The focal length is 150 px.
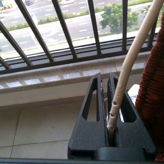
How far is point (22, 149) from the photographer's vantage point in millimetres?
939

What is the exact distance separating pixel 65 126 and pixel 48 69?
1.281ft

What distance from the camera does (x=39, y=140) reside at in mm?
954

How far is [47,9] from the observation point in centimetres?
68.5

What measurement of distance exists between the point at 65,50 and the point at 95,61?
18.4 centimetres

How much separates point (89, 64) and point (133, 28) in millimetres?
305

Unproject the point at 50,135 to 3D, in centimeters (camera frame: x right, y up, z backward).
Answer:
(-20.0, -34.7, -96.2)

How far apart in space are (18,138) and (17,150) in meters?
0.072

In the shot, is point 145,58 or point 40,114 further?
point 40,114

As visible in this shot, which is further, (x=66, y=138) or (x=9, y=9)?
(x=66, y=138)

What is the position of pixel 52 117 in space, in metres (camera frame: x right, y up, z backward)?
(-0.199, -0.249, -1.034)

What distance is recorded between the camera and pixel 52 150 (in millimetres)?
908

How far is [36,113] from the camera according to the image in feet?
3.516

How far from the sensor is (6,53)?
886 millimetres

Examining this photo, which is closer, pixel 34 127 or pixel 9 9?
pixel 9 9

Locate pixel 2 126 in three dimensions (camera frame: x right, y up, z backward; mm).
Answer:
(-552, -313, -1059)

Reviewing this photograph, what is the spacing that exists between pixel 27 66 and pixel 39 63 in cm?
7.4

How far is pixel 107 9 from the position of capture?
26.97 inches

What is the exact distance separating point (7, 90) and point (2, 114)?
321 millimetres

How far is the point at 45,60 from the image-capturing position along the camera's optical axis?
2.932 ft

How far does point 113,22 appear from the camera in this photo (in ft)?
2.398
